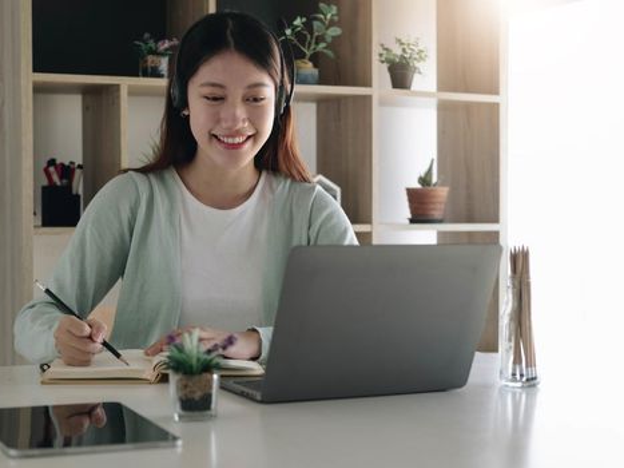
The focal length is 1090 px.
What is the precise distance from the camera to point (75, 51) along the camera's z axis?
3.54 metres

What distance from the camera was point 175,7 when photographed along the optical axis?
145 inches

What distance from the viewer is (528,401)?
66.3 inches

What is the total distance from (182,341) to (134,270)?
2.96 feet

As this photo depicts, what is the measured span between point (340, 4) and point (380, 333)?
2.43m

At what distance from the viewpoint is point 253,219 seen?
8.10 ft

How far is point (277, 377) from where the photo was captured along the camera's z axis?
1.61 meters

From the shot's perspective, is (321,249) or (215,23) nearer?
(321,249)

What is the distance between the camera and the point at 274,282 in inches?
95.0

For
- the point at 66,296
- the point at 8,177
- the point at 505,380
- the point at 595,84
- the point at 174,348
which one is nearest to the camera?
the point at 174,348

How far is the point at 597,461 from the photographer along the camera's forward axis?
1.27 meters

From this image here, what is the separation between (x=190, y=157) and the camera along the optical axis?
2.51 metres

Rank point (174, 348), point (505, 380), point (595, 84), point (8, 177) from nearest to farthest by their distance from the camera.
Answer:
point (174, 348), point (505, 380), point (8, 177), point (595, 84)

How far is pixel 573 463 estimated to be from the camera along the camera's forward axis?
127cm

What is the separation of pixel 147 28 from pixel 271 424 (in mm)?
2466

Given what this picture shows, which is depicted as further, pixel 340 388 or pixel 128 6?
pixel 128 6

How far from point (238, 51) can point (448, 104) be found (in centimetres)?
200

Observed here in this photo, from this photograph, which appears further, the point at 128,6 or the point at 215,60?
the point at 128,6

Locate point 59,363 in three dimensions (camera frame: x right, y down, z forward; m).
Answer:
(-0.43, 0.22, 1.85)

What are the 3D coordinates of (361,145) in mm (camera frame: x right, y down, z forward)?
(172, -310, 3800)

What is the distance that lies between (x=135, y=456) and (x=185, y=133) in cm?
132

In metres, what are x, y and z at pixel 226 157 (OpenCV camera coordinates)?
(-0.18, -0.16, 2.31)

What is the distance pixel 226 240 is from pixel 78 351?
0.67 meters
